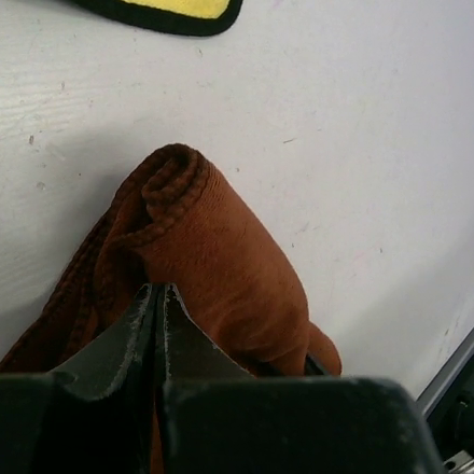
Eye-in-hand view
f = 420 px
Do you know how far the fingertips are from the rust-brown towel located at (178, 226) in inches? -> My estimate: 0.9 inches.
